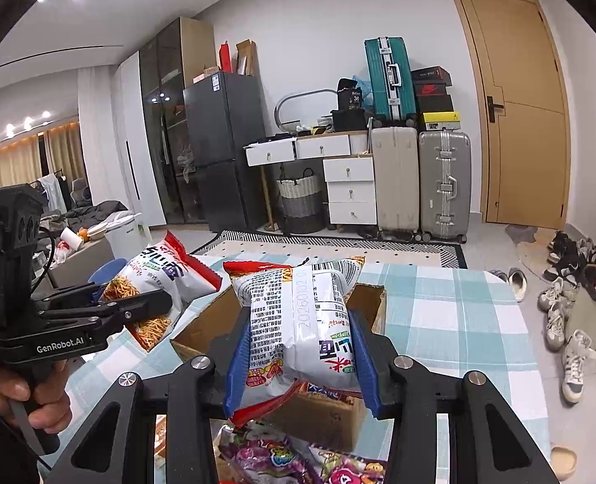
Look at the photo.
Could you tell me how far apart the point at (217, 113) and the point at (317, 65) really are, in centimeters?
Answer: 115.1
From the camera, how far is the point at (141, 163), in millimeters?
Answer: 3156
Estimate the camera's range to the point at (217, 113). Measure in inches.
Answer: 90.2
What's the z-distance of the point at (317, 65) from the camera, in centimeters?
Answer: 221.2
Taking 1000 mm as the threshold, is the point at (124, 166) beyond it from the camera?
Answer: Yes
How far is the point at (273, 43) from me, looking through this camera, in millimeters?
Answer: 2254
